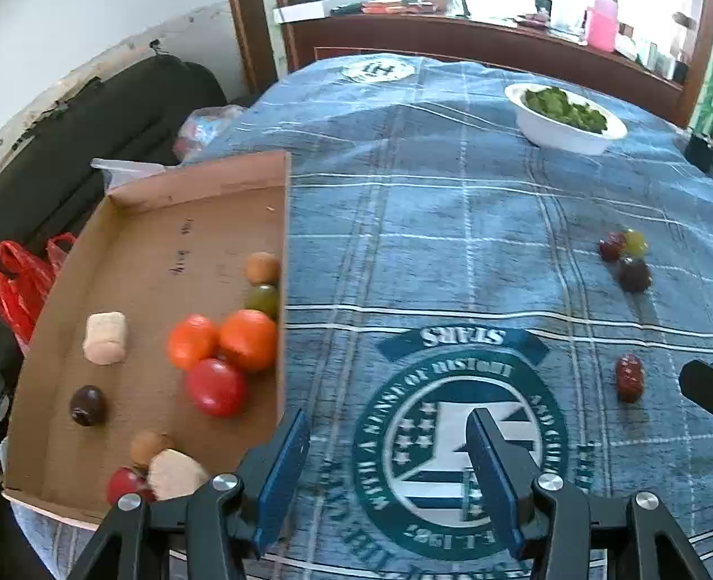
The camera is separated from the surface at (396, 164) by 31.8 cm.
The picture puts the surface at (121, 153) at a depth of 83.5 cm.
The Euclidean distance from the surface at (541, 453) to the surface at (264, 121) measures 47.0 cm.
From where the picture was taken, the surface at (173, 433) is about 16.8 cm away.
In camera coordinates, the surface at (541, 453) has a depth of 14.7 cm.
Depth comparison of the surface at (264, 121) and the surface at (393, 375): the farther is the surface at (264, 121).
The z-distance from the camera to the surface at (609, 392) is 16.0 cm.
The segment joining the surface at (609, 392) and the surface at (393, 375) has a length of 13.4 cm.
